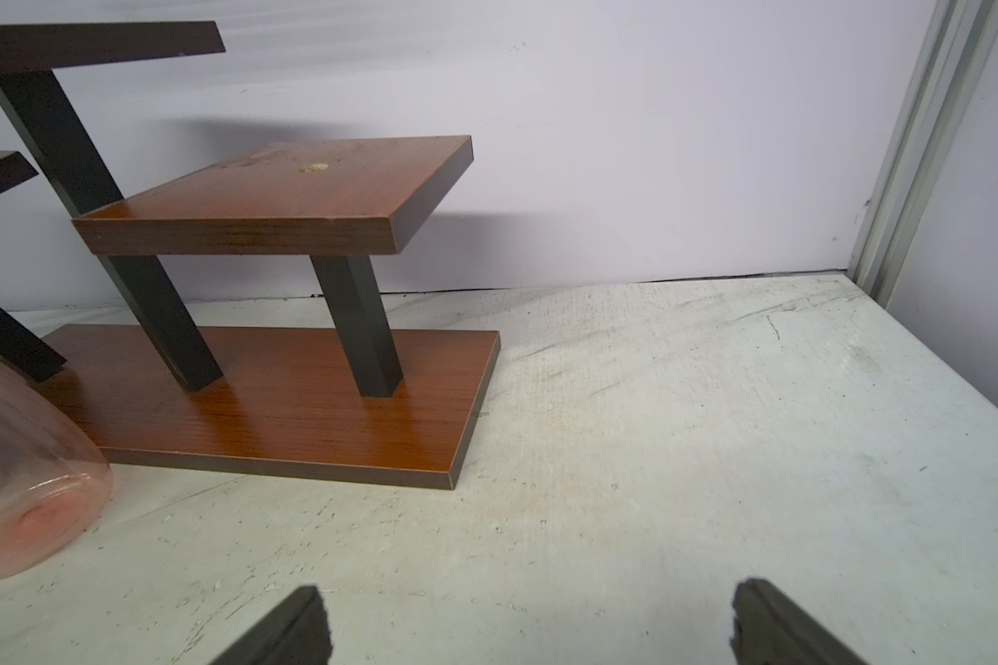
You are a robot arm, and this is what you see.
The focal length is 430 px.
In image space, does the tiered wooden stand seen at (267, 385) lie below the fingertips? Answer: no
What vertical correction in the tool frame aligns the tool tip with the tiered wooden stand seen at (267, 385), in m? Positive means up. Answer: -0.08
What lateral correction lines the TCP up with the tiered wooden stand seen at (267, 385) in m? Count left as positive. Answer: +0.22
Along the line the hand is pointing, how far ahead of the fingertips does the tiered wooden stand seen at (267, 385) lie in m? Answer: 0.24
